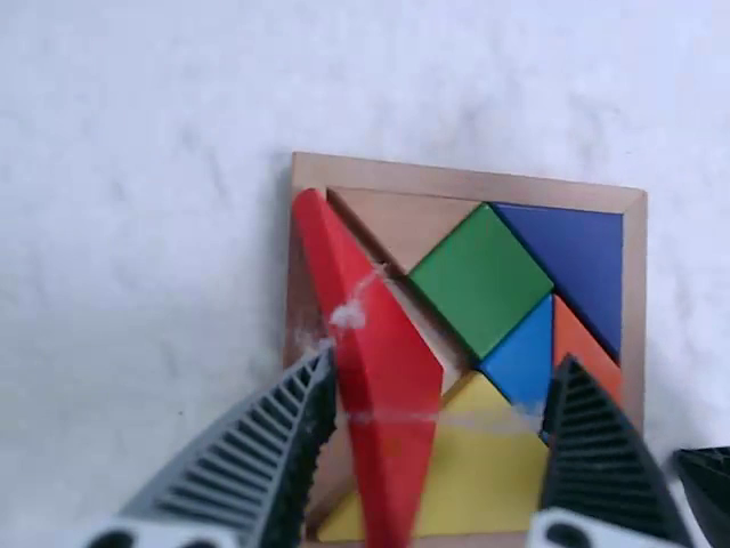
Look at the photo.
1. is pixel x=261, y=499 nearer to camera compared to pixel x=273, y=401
yes
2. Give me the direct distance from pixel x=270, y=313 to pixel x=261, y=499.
7cm
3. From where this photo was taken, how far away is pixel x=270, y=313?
15cm
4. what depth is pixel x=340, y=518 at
15cm
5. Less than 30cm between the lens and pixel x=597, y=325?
yes
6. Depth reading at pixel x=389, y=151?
16cm
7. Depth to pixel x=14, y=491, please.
14cm
